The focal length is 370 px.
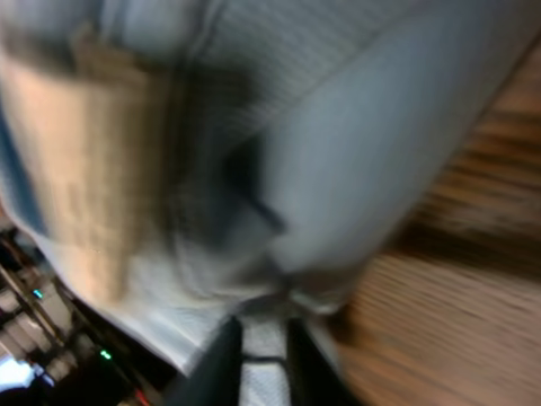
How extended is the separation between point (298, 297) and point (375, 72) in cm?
6.6

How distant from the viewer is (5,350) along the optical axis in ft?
7.65

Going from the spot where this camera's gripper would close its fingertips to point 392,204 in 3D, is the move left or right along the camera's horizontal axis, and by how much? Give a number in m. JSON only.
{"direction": "right", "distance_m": 0.029}

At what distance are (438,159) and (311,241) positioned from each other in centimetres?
3.3

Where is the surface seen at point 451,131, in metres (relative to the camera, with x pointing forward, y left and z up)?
(0.069, -0.034, 0.013)

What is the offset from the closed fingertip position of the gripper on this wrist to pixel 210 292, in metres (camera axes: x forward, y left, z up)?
(0.000, 0.013, 0.011)

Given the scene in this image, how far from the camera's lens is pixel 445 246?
0.09 m

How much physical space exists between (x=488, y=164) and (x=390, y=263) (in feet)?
0.13

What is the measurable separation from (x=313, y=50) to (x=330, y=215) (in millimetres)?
36

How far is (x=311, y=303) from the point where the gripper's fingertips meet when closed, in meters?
0.02

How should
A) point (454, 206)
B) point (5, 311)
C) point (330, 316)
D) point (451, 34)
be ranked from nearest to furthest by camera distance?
point (451, 34) → point (454, 206) → point (330, 316) → point (5, 311)

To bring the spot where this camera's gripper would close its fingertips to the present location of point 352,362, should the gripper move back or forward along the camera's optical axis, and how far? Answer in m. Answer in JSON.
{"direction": "forward", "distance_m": 0.043}

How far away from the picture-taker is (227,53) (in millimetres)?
64

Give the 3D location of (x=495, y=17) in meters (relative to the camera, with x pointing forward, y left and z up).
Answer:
(0.055, -0.034, 0.028)

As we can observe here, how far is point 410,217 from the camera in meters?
0.09

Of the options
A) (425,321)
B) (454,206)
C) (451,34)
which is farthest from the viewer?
(425,321)

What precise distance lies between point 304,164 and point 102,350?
37.4 cm

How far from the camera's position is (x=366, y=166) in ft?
0.24

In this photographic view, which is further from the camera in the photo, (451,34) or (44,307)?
(44,307)

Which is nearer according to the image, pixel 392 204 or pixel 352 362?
pixel 392 204

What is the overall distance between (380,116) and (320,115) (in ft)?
0.04

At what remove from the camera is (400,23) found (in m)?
0.06

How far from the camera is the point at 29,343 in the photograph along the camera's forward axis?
7.483 ft

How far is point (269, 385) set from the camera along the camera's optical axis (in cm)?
11.6

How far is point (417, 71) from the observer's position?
0.06 m

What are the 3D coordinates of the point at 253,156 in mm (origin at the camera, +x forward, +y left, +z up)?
(77, 4, 10)

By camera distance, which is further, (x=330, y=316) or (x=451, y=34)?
(x=330, y=316)
